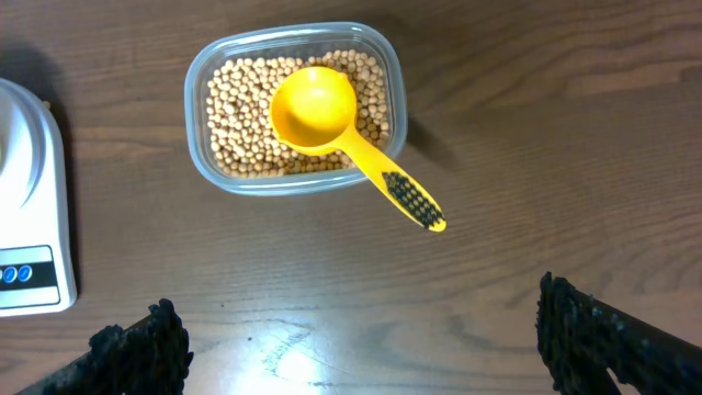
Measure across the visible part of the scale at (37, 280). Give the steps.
True size ≈ 19.4 cm
Opposite edges: (38, 100), (38, 313)
Apparent size = 313 − 100 = 213 px
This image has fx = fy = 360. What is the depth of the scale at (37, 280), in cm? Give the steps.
Depth = focal length × true size / apparent size = 360 × 19.4 / 213 = 32.8 cm
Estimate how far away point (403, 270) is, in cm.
31.9
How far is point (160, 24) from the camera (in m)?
0.339
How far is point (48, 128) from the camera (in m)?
0.318
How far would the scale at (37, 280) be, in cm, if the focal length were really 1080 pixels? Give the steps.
Depth = focal length × true size / apparent size = 1080 × 19.4 / 213 = 98.4 cm
